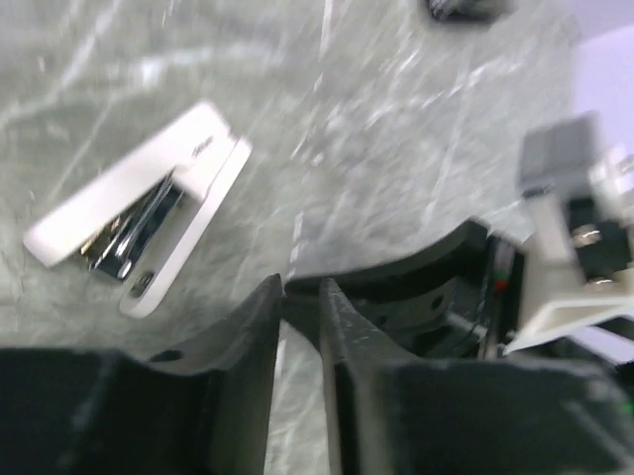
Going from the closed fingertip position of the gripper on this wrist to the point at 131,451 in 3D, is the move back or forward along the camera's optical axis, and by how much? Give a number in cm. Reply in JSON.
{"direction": "back", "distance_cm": 10.0}

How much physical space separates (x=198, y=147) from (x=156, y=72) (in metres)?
0.05

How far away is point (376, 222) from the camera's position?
0.32m

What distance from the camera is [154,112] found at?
0.658ft

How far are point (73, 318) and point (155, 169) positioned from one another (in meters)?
0.08

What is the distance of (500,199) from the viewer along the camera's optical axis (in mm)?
492

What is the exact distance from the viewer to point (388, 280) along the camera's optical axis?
0.20m

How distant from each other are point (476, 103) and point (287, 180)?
1.007 ft

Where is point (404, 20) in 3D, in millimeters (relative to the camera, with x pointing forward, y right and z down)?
(355, 82, -203)

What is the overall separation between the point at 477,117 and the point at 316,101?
0.26 meters

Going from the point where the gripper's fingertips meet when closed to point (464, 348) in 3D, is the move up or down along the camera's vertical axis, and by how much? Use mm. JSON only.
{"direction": "down", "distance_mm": 25}

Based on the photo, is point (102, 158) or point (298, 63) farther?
point (298, 63)

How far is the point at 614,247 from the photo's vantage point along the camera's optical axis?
117 millimetres

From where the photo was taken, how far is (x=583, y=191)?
0.11 metres

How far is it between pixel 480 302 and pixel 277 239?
0.452 feet

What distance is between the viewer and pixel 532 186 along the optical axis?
0.392 ft

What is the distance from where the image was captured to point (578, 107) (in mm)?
734

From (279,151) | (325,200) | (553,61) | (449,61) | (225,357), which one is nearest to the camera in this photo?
(225,357)

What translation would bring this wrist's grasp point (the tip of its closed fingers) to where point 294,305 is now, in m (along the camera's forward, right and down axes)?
(0.067, -0.006, 0.019)

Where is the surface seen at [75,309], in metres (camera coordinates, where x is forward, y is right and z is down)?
(0.176, -0.110, 0.032)

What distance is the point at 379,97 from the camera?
0.33 metres

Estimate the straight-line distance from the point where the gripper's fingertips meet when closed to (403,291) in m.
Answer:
0.07

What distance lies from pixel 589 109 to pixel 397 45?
58.2cm

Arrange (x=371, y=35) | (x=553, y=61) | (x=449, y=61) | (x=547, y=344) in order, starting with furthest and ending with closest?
(x=553, y=61)
(x=449, y=61)
(x=371, y=35)
(x=547, y=344)

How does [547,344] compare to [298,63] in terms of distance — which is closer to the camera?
[547,344]

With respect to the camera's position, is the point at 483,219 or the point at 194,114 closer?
the point at 194,114

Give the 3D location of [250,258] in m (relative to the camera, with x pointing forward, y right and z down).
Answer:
(0.239, -0.040, 0.012)
